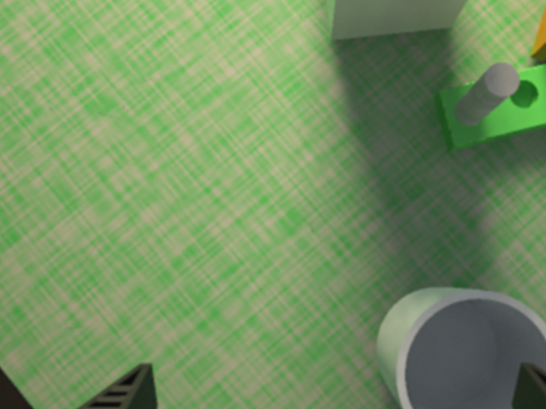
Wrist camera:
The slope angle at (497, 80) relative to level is 0 degrees.
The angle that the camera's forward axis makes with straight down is 8 degrees.
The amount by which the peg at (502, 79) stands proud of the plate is 5.7 cm.
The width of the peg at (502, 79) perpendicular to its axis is 1.9 cm.
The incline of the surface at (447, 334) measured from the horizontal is 0 degrees.
